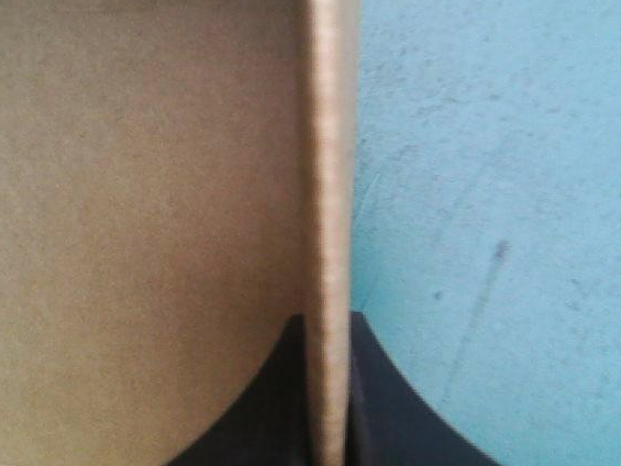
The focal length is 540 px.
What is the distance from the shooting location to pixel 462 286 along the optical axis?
0.889 feet

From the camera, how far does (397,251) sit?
10.68 inches

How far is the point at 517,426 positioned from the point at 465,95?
0.543 feet

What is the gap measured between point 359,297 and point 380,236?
3.2 centimetres

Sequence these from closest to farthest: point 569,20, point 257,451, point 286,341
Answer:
point 257,451
point 286,341
point 569,20

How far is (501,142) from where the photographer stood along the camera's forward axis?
0.267 metres

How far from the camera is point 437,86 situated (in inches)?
10.50

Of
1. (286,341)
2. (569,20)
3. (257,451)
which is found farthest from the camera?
(569,20)

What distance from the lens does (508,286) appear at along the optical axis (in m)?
0.270

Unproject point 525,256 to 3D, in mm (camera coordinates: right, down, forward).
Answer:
(107, 12, 269)

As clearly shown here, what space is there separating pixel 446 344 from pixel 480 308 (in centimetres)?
2.5

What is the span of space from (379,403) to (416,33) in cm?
22.5

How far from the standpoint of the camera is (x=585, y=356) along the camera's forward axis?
0.887ft

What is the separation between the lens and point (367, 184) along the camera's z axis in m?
0.270

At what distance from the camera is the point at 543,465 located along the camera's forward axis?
0.272 m

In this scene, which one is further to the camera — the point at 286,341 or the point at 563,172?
the point at 563,172

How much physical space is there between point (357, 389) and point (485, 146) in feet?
0.682

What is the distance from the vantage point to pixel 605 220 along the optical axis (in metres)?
0.268

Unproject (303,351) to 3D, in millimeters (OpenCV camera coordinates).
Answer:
(-1, 22, 101)

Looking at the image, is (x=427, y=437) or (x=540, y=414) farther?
(x=540, y=414)

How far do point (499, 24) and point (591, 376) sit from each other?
0.179 m

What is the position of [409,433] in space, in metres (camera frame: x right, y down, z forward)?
(0.013, 0.027, 0.076)

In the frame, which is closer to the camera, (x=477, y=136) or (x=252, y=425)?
(x=252, y=425)
